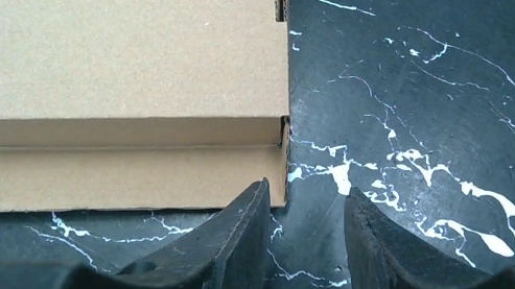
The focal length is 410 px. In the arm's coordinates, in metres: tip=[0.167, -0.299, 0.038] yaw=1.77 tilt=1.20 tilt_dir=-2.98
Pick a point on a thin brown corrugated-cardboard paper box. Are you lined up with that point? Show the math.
Thin brown corrugated-cardboard paper box: at (135, 29)
Going straight down, the gripper lands at: (300, 208)
Error right in the picture ≈ -0.067 m
Error up in the picture ≈ 0.062 m
Picture right, in the arm's axes = (cos(yaw), sin(yaw)) = (cos(1.77), sin(1.77)) = (-0.198, 0.980)
Picture up, in the arm's axes = (-sin(yaw), cos(yaw)) = (-0.980, -0.198)
Move = error right × picture right + error up × picture up = -0.067 × (-0.198, 0.980) + 0.062 × (-0.980, -0.198) = (-0.047, -0.078) m
Goal = tip + move = (0.167, -0.299) + (-0.047, -0.078) = (0.120, -0.377) m
Distance to move = √((-0.047)² + (-0.078)²) = 0.091 m
Lined up (within 0.02 m)? 0.091 ≥ 0.02, so no
